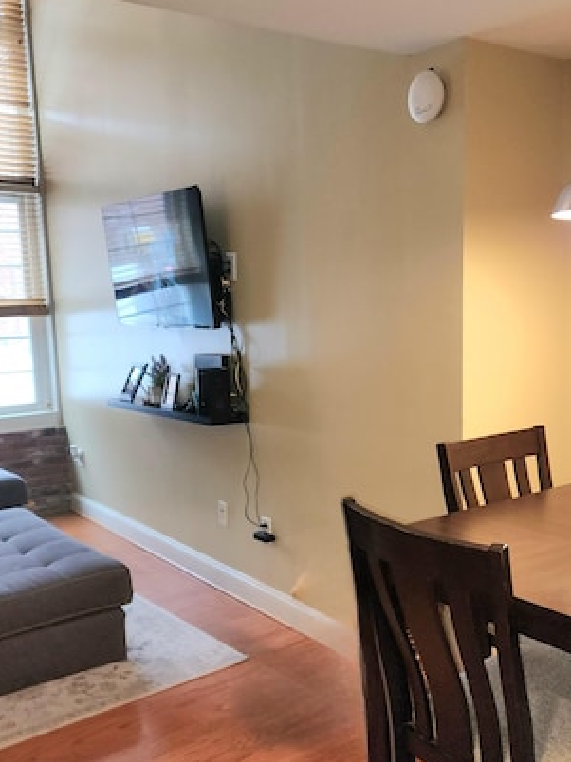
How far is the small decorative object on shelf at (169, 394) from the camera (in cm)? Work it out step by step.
Opposite edges: (174, 372), (167, 411)
Real span ~ 18.4 cm
Span in the image = sqrt((174 - 167)**2 + (411 - 372)**2) = 40 px
Focal length ~ 820 px
Depth = focal length * real span / span in the image = 820 * 18.4 / 40 = 377.2 cm
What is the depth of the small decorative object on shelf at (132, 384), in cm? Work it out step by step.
Opposite edges: (143, 362), (126, 401)
Real span ~ 22.2 cm
Span in the image = sqrt((143 - 126)**2 + (401 - 362)**2) = 43 px
Depth = focal length * real span / span in the image = 820 * 22.2 / 43 = 423.3 cm
